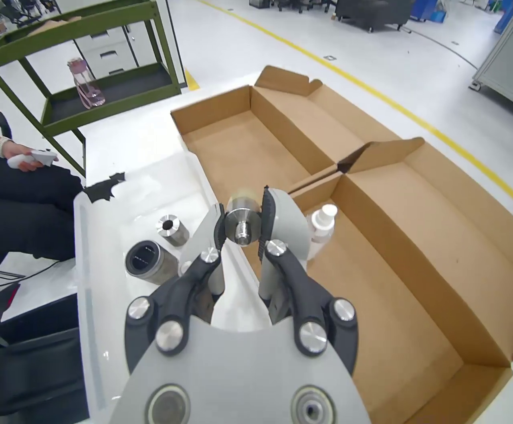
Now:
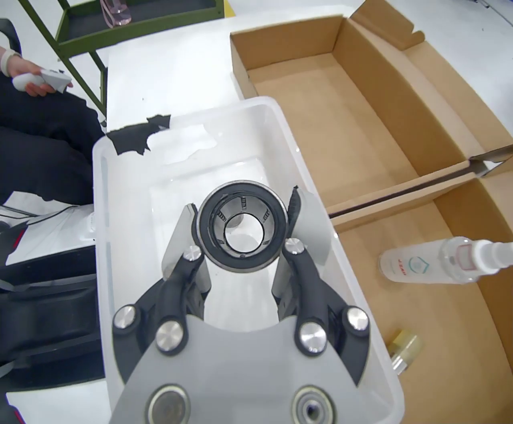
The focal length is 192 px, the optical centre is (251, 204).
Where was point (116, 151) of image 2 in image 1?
[90, 201]
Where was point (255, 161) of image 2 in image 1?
[197, 194]
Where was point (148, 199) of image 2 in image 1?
[118, 234]
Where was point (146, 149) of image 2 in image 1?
[111, 196]
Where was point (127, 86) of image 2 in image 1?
[101, 155]
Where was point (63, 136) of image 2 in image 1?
[50, 201]
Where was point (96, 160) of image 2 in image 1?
[76, 209]
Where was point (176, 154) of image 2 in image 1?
[134, 197]
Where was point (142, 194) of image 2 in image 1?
[113, 231]
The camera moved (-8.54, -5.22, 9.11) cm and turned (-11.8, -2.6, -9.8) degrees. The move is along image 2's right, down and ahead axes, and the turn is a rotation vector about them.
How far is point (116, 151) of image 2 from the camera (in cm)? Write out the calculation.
In image 1: (90, 201)
Lens distortion: too large to triangulate
Depth ≈ 20.0 cm
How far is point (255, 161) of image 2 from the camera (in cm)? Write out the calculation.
In image 1: (197, 194)
Lens distortion: small
With the camera's turn undone = (197, 194) rotated by (11.8, 2.6, 9.8) degrees = (210, 145)
Parallax in x = 210 - 255 = -45 px
Pixels from centre = 210 - 251 = -41 px
Depth = (focal length × move right - pixels from centre × move ahead) / parallax = (192 × (-8.54) - (-41) × 9.11) / (-45) = (-1639.68 - (-373.51)) / (-45) = -1266.17 / (-45) = 28.1 cm
